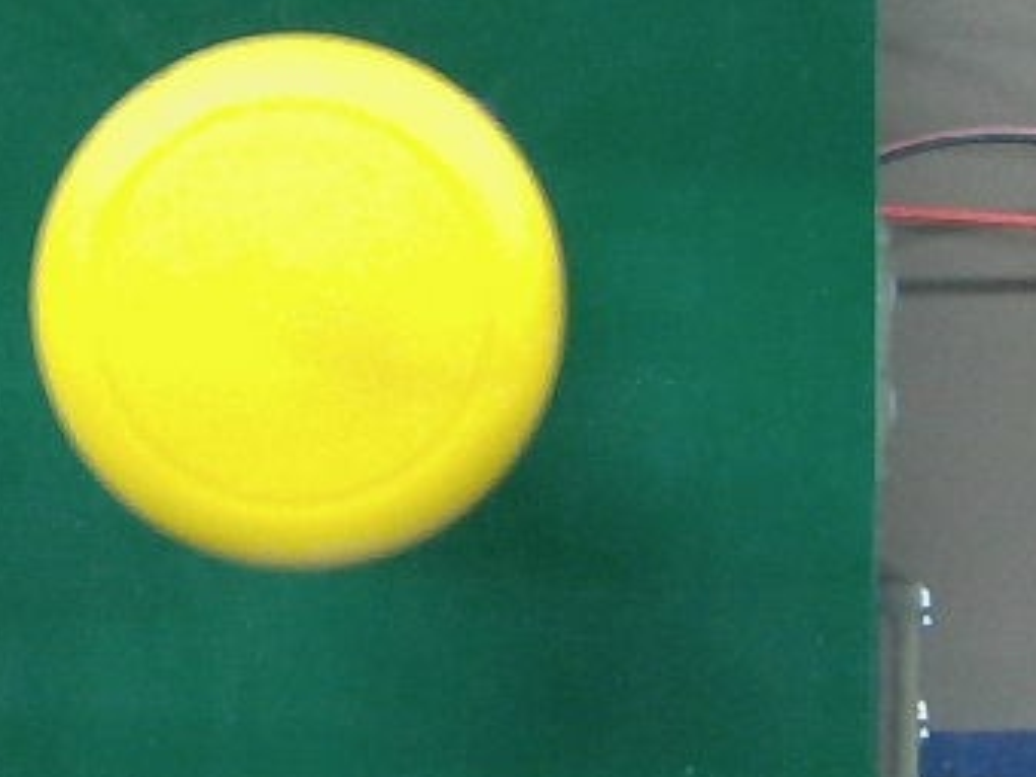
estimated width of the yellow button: 5.2 centimeters
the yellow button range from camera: 13.0 centimeters
